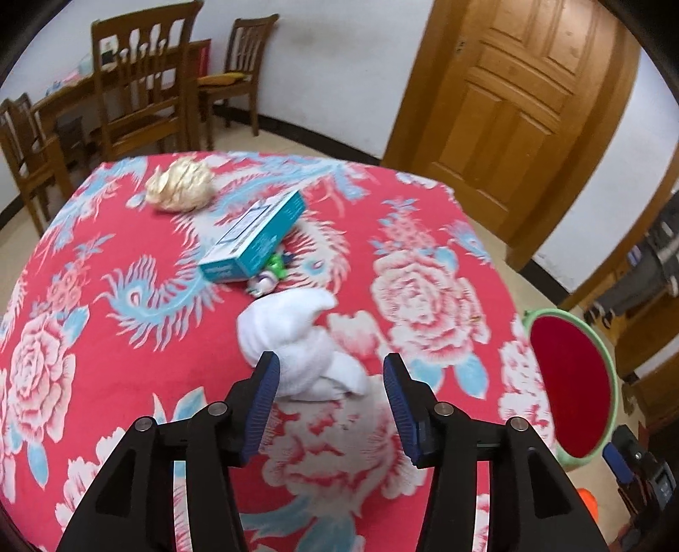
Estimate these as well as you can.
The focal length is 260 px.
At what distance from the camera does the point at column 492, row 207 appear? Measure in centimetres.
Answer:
Roughly 127.5 centimetres
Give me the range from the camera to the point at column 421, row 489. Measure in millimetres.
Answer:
Roughly 124 millimetres
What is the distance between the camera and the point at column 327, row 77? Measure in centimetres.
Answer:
Roughly 113.6 centimetres
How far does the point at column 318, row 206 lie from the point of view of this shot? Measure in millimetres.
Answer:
Roughly 265 millimetres
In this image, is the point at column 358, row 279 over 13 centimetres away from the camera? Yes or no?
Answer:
Yes
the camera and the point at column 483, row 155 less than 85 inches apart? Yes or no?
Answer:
Yes
